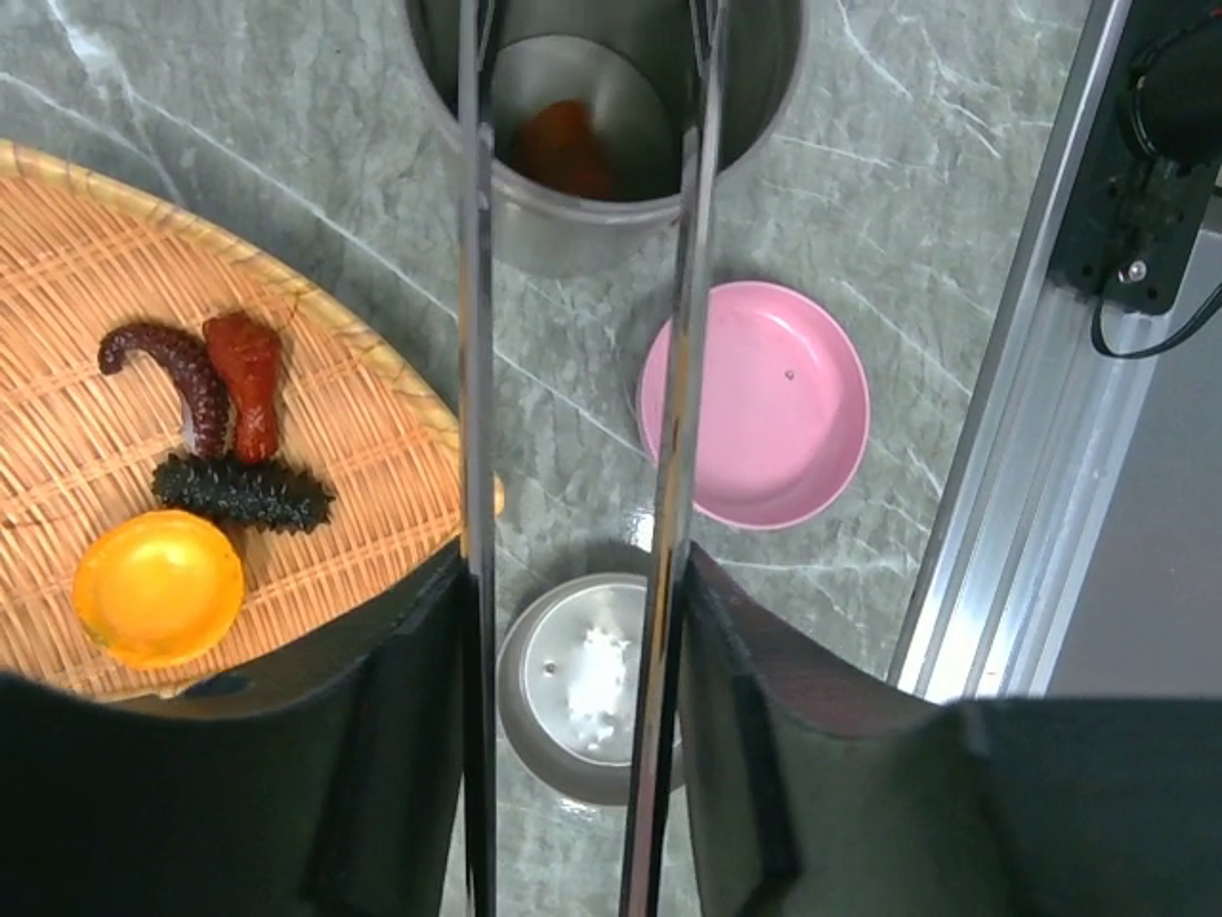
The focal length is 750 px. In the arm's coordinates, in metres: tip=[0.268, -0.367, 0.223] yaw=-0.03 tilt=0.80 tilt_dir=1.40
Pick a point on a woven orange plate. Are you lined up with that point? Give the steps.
Woven orange plate: at (115, 249)
Going straight down, the gripper lands at: (533, 461)
Error right in the image ≈ -0.164 m
Error up in the image ≈ 0.085 m
Image right, in the arm's axes = (cos(yaw), sin(yaw)) = (cos(-0.03), sin(-0.03)) = (1.000, -0.030)
Image up, in the arm's axes = (-sin(yaw), cos(yaw)) = (0.030, 1.000)
Move = error right × image right + error up × image up = -0.164 × (1.000, -0.030) + 0.085 × (0.030, 1.000) = (-0.161, 0.090) m
New position = tip + move = (0.268, -0.367) + (-0.161, 0.090) = (0.107, -0.277) m
Distance to move = √((-0.161)² + 0.090²) = 0.184 m
Lined up (within 0.02 m)? 0.184 ≥ 0.02, so no
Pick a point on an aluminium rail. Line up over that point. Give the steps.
Aluminium rail: at (1012, 478)
Going straight down, the gripper lands at: (533, 461)
Error right in the image ≈ 0.252 m
Error up in the image ≈ -0.008 m
Image right, in the arm's axes = (cos(yaw), sin(yaw)) = (cos(-0.03), sin(-0.03)) = (1.000, -0.030)
Image up, in the arm's axes = (-sin(yaw), cos(yaw)) = (0.030, 1.000)
Move = error right × image right + error up × image up = 0.252 × (1.000, -0.030) + (-0.008) × (0.030, 1.000) = (0.252, -0.016) m
New position = tip + move = (0.268, -0.367) + (0.252, -0.016) = (0.520, -0.383) m
Distance to move = √(0.252² + (-0.016)²) = 0.253 m
Lined up already (within 0.02 m)? 0.253 ≥ 0.02, so no
